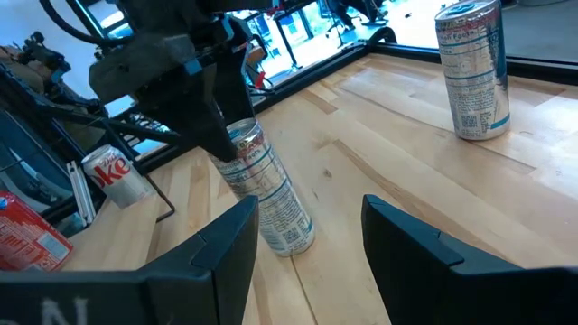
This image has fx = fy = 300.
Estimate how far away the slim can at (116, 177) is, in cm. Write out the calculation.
True size ≈ 6.2 cm
Opposite edges: (103, 190), (131, 163)
Size in pixels = √((131 - 103)² + (190 - 163)²) = 39 px
Depth = focal length × true size / size in pixels = 300 × 6.2 / 39 = 47.7 cm
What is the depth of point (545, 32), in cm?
205.2
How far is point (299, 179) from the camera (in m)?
0.408
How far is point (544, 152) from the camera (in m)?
0.271
